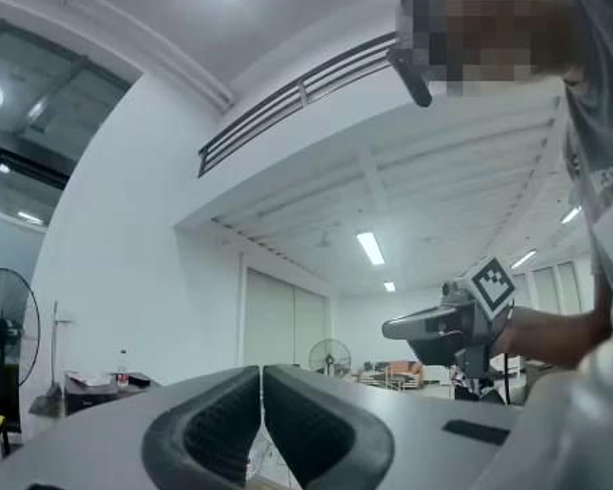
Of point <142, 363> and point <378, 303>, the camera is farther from point <378, 303>.
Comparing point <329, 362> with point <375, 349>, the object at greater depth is point <375, 349>.
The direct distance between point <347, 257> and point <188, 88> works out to 13.3 feet.
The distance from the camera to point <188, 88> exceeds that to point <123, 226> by 3.9 feet.
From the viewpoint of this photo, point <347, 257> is 12.4 feet away.
